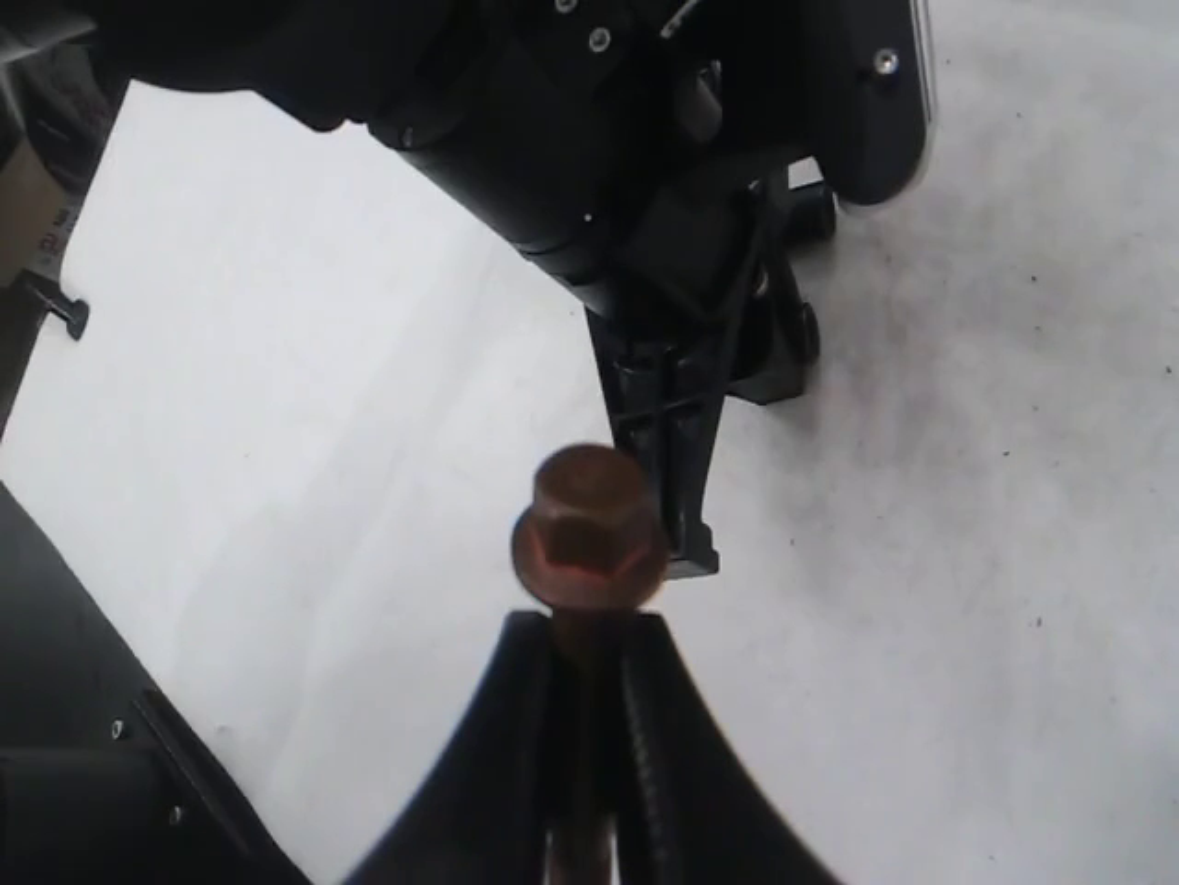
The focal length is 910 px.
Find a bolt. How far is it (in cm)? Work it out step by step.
Location: (590, 528)
Endpoints: (587, 613), (594, 445)
Span in the image = √((594 − 587)² + (613 − 445)²) = 168 px
True span ≈ 1.8 cm
Depth = focal length × true span / span in the image = 910 × 1.8 / 168 = 9.8 cm
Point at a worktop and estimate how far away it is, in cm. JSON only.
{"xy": [995, 555], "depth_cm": 28.2}
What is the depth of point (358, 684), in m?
0.402
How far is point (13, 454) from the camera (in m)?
0.611
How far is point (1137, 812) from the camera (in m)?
0.250
